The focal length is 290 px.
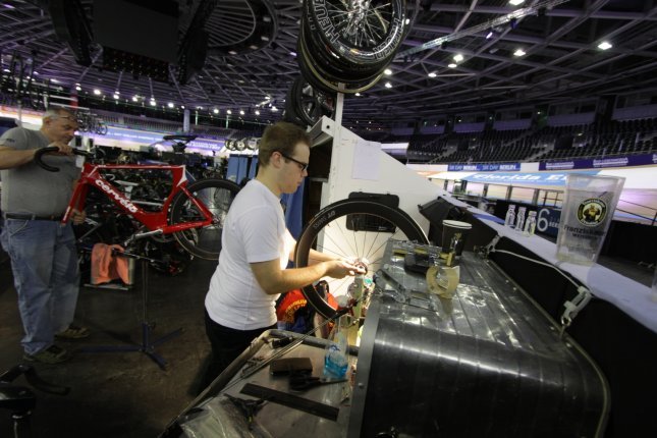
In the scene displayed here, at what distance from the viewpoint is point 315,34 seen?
198cm

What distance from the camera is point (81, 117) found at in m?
14.6

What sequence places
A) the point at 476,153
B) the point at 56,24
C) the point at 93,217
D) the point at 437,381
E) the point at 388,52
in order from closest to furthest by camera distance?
the point at 437,381
the point at 388,52
the point at 93,217
the point at 56,24
the point at 476,153

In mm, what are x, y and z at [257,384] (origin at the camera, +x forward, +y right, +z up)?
(1058, -261, -606)

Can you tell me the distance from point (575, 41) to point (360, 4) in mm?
14632

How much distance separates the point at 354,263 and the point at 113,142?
91.0 feet

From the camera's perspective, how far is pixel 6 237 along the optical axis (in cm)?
211

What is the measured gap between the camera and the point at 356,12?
2.14 meters

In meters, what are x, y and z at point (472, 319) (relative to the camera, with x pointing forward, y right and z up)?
(0.70, 0.35, -0.24)

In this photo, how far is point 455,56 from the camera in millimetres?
12914

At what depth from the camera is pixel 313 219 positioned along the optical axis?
193 cm

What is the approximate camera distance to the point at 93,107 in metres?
27.1

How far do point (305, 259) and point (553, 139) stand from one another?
68.0ft

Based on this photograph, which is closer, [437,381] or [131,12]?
[437,381]

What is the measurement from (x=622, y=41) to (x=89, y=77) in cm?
3154

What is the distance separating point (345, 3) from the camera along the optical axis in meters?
2.13

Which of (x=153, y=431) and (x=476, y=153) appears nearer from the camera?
(x=153, y=431)

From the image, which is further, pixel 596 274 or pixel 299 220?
pixel 299 220

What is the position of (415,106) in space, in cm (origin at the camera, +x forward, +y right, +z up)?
(2306, 691, 899)

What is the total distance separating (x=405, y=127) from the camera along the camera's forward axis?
28.1 metres

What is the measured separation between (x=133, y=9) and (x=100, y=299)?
6205mm

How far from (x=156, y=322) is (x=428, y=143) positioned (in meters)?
25.0

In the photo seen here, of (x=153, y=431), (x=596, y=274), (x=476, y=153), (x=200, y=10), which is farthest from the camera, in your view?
(x=476, y=153)
